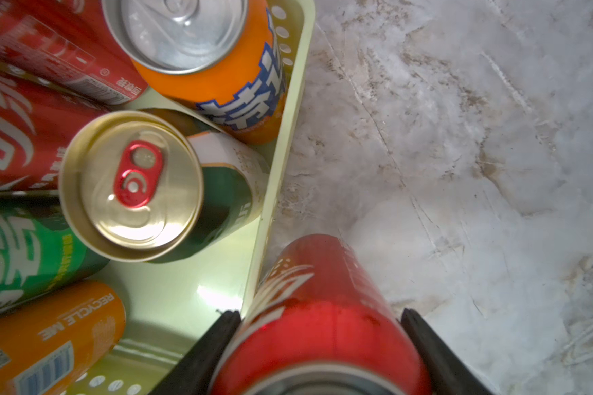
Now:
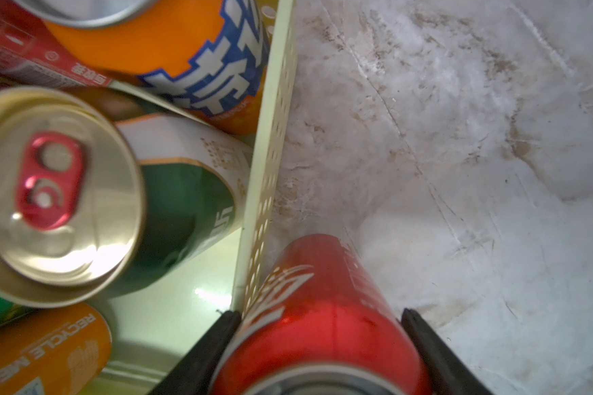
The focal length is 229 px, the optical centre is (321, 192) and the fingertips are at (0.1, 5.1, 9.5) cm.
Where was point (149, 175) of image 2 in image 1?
[205, 174]
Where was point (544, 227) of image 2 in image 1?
[506, 237]
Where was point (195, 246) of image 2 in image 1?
[226, 229]
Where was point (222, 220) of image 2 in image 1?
[243, 212]
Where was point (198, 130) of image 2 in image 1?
[231, 142]
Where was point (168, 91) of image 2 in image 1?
[213, 113]
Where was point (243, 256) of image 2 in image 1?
[260, 241]
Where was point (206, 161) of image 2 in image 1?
[238, 166]
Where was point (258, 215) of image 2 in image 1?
[272, 212]
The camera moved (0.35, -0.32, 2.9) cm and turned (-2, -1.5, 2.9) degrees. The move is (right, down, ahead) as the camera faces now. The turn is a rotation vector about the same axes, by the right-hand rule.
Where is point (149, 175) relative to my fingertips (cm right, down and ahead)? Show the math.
In image 1: (205, 174)
Lens distortion: small
With the camera's turn undone = (205, 174) rotated by (2, 1.5, -2.9) degrees = (211, 172)
Shift in x = 211 - 149 = 62 px
Pixels from centre = 211 - 321 = -110 px
Depth = (focal length * move right - pixels from centre * move ahead) / shift = (229 * 0.35 - (-110) * 2.9) / 62 = (80.15 - (-319)) / 62 = 399.15 / 62 = 6.4 cm
Right of the camera = (x - centre x) * depth / focal length = (149 - 321) * 6.4 / 229 = -4.8 cm
Down from the camera = (y - centre y) * depth / focal length = (175 - 192) * 6.4 / 229 = -0.5 cm
Offset = (right, down, depth) - fingertips = (-4.8, -0.5, 6.4) - (0.1, 5.1, 9.5) = (-4.9, -5.6, -3.1) cm
Between the fingers? no
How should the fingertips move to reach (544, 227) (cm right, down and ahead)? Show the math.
In image 1: (506, 237)
Lens distortion: small
With the camera's turn undone = (506, 237) rotated by (2, 1.5, -2.9) degrees = (517, 220)
Shift in x = 517 - 544 = -27 px
Pixels from centre = 517 - 321 = 196 px
Depth = (focal length * move right - pixels from centre * move ahead) / shift = (229 * 0.35 - 196 * 2.9) / (-27) = (80.15 - 568.4) / (-27) = -488.25 / (-27) = 18.1 cm
Right of the camera: about 17.7 cm
Down from the camera: about 2.6 cm
Offset = (right, down, depth) - fingertips = (17.7, 2.6, 18.1) - (0.1, 5.1, 9.5) = (17.6, -2.5, 8.6) cm
Between the fingers? no
